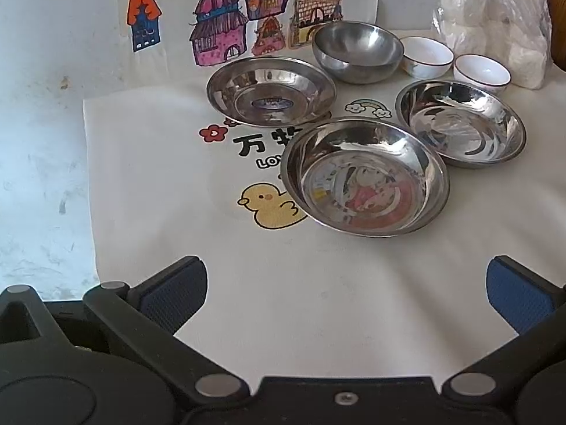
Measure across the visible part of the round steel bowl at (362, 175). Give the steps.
True size ≈ 16.5 cm
Edges: (282, 156), (447, 197)
Apparent size = √((447 − 282)² + (197 − 156)²) = 170 px
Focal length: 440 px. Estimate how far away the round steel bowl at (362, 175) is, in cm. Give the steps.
Distance = focal length × true size / apparent size = 440 × 16.5 / 170 = 42.7 cm
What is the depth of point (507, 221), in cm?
42.8
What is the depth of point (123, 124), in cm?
46.5
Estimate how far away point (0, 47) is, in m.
0.388
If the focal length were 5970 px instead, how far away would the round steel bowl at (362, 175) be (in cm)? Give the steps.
Distance = focal length × true size / apparent size = 5970 × 16.5 / 170 = 579.4 cm
